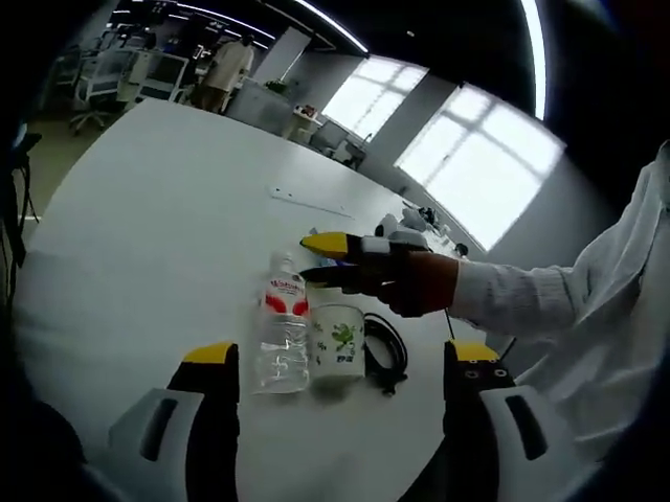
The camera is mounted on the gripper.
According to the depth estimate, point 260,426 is 14 centimetres from the camera.
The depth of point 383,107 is 310 centimetres.
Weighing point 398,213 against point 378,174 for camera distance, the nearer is point 398,213.
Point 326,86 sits 398 centimetres from the camera.
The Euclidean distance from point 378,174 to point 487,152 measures 159 centimetres.
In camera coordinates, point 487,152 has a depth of 207 centimetres.
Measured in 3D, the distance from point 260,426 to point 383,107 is 398 centimetres.
